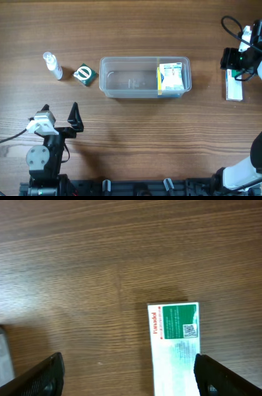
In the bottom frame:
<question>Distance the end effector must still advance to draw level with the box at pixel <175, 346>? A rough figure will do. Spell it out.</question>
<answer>Three inches.</answer>
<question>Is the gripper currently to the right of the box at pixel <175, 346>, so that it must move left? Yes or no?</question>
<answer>No.</answer>
